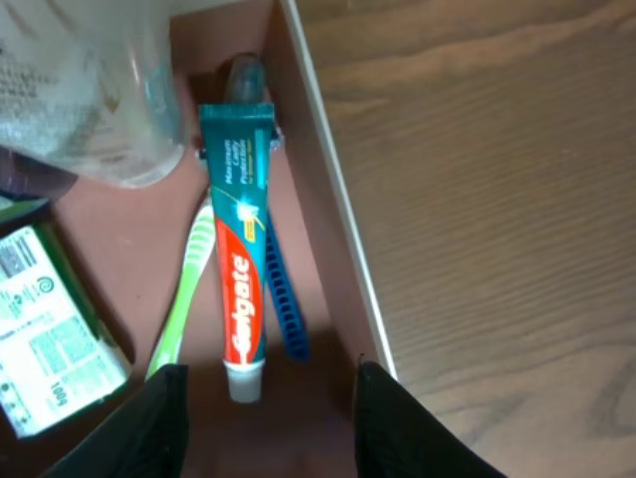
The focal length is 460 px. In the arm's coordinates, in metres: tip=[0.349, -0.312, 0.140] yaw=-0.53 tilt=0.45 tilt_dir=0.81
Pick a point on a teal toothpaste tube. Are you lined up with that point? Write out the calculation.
Teal toothpaste tube: at (236, 125)
Spot straight below the gripper: (230, 291)
Error right in the picture: about 0.001 m
Error up in the picture: about 0.076 m
Picture right, in the arm's axes = (cos(yaw), sin(yaw)) = (cos(-0.53), sin(-0.53)) = (0.863, -0.506)
Picture up, in the arm's axes = (-sin(yaw), cos(yaw)) = (0.506, 0.863)
Move = error right * picture right + error up * picture up = 0.001 * (0.863, -0.506) + 0.076 * (0.506, 0.863) = (0.039, 0.065) m
Target = tip + move = (0.349, -0.312) + (0.039, 0.065) = (0.388, -0.247) m
Distance to move = sqrt(0.039^2 + 0.065^2) = 0.076 m
Lined up (within 0.02 m)? 0.076 >= 0.02, so no
